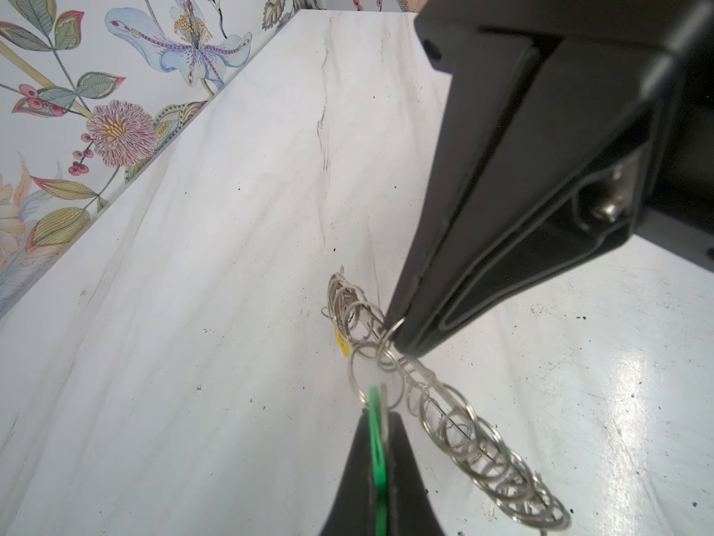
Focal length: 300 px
Point (626, 468) sits eighteen centimetres from the camera.
Between point (294, 53) and point (534, 98), the one lying at greater depth is point (294, 53).
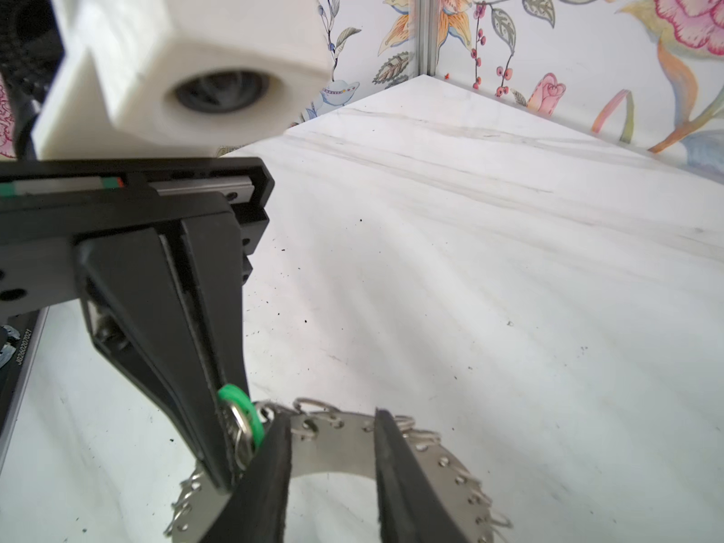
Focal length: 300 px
Point (537, 491) sits twenty centimetres from the camera.
Between point (545, 397) and point (373, 99), the one lying at greater depth is point (373, 99).
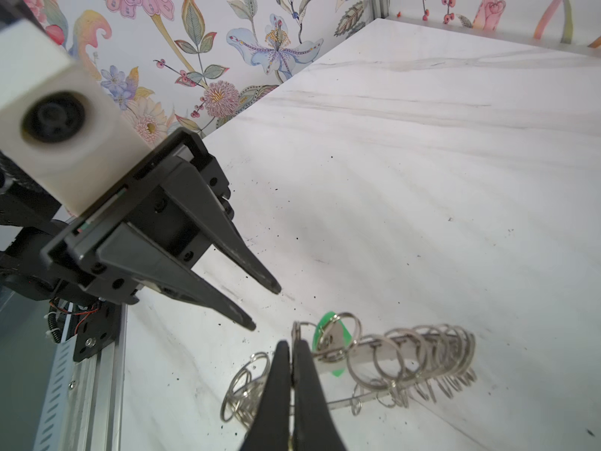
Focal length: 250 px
Point (262, 31) sits fifty-six centimetres from the camera.
Between point (533, 245) and point (194, 286), the one lying at greater depth is point (533, 245).
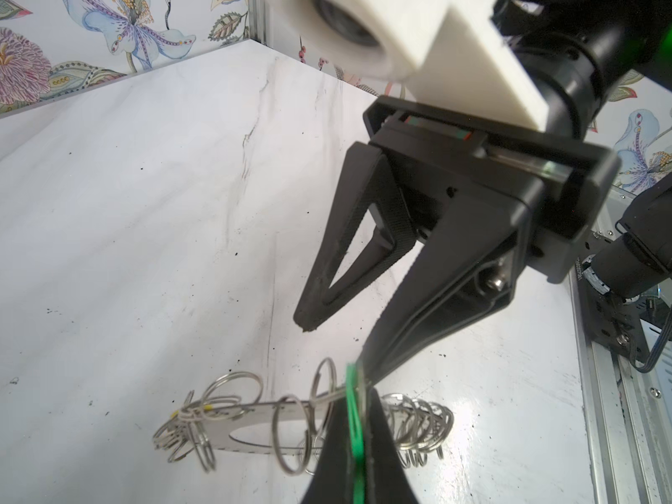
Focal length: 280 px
Point (94, 463) sits nineteen centimetres from the camera.
Between point (58, 277) and point (179, 162), the one lying at greater depth is point (179, 162).
